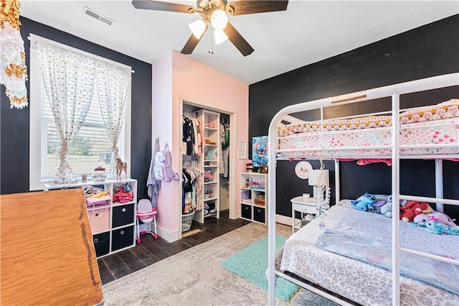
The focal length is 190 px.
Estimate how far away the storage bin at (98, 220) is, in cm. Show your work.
Opposite edges: (98, 208), (98, 232)
True size ≈ 29.7 cm
Size in the image = 232 - 208 = 24 px
Depth = focal length · true size / size in the image = 190 · 29.7 / 24 = 235.1 cm
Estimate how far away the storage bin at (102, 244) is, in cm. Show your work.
Opposite edges: (100, 233), (100, 256)
True size ≈ 28.5 cm
Size in the image = 256 - 233 = 23 px
Depth = focal length · true size / size in the image = 190 · 28.5 / 23 = 235.4 cm
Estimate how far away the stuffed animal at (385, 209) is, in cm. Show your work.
Opposite edges: (388, 201), (388, 217)
True size ≈ 17.5 cm
Size in the image = 217 - 201 = 16 px
Depth = focal length · true size / size in the image = 190 · 17.5 / 16 = 207.8 cm
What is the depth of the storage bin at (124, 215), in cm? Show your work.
Opposite edges: (133, 203), (112, 227)
True size ≈ 42.4 cm
Size in the image = √((133 - 112)² + (227 - 203)²) = 32 px
Depth = focal length · true size / size in the image = 190 · 42.4 / 32 = 251.8 cm
